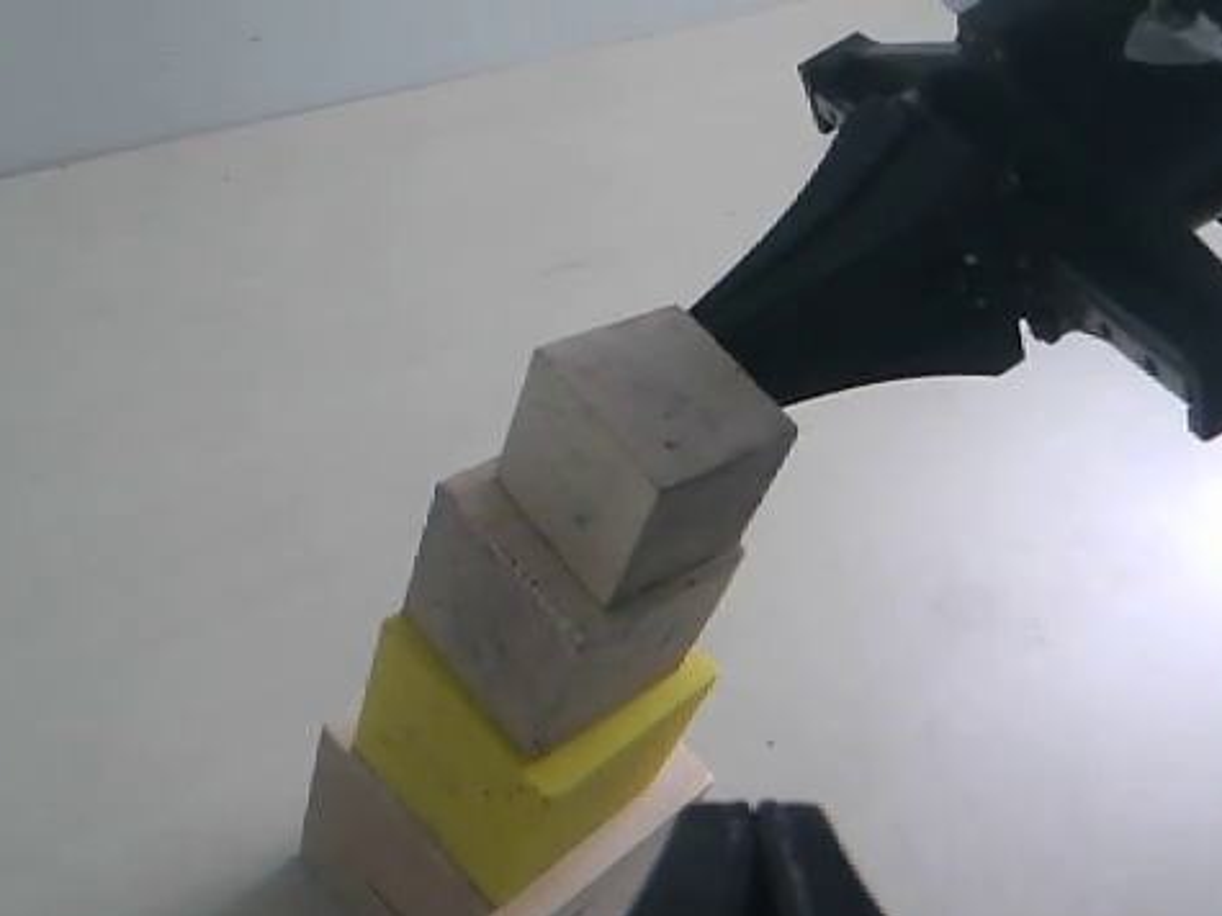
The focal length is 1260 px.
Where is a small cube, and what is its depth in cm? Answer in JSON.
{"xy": [644, 443], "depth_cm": 23.7}
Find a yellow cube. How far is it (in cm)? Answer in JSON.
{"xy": [508, 811], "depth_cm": 29.9}
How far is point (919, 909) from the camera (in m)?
0.462
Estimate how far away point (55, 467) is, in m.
0.454
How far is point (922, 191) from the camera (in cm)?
24.7
